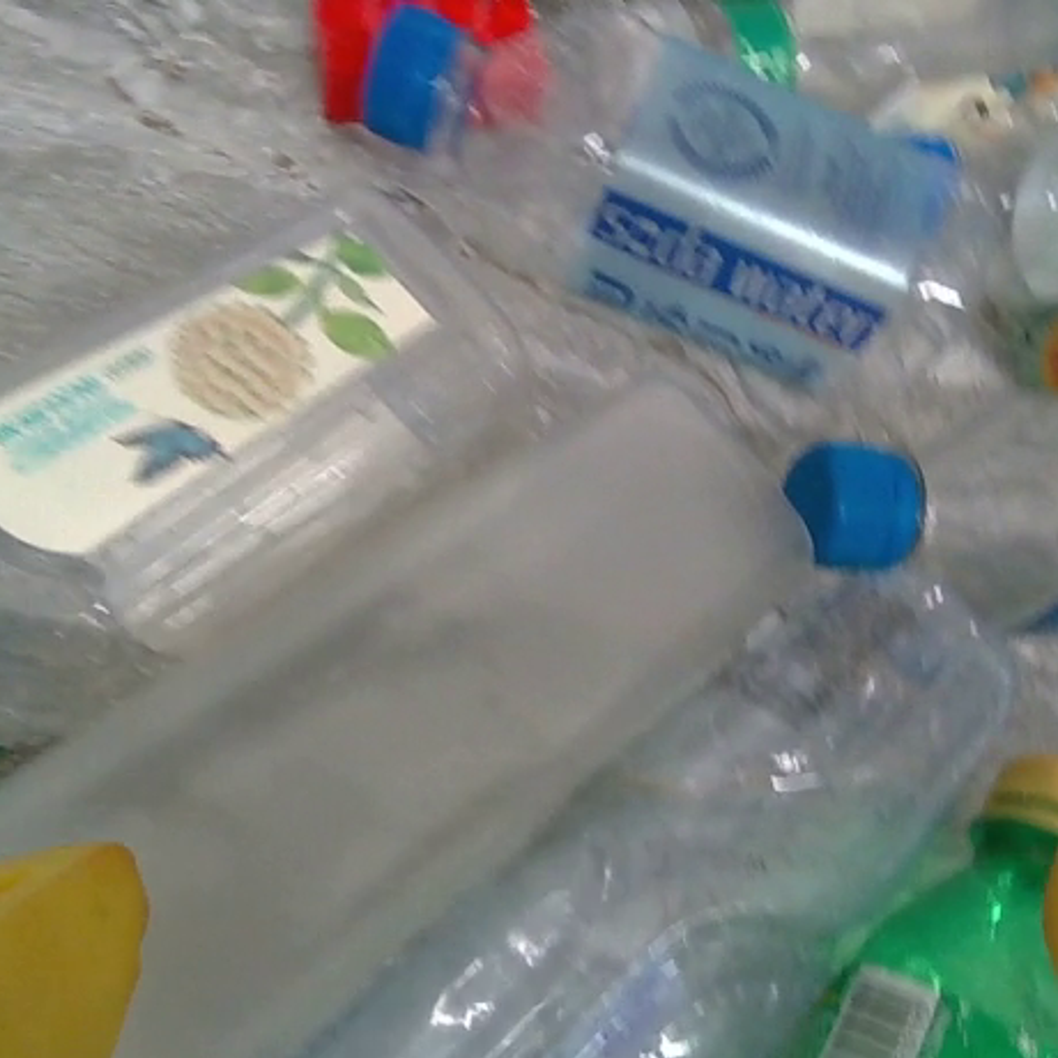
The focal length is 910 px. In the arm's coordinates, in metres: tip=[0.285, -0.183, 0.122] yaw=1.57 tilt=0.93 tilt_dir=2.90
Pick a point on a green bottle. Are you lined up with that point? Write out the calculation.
Green bottle: pixel (946, 1013)
Spot straight below the gripper: (484, 924)
Error right in the image ≈ 0.081 m
Error up in the image ≈ -0.013 m
Image right, in the arm's axes = (cos(yaw), sin(yaw)) = (cos(1.57), sin(1.57)) = (0.001, 1.000)
Image up, in the arm's axes = (-sin(yaw), cos(yaw)) = (-1.000, 0.001)
Move = error right × image right + error up × image up = 0.081 × (0.001, 1.000) + (-0.013) × (-1.000, 0.001) = (0.013, 0.081) m
Goal = tip + move = (0.285, -0.183) + (0.013, 0.081) = (0.298, -0.102) m
Length of the move = √(0.013² + 0.081²) = 0.082 m
Lined up (within 0.02 m)? 0.082 ≥ 0.02, so no
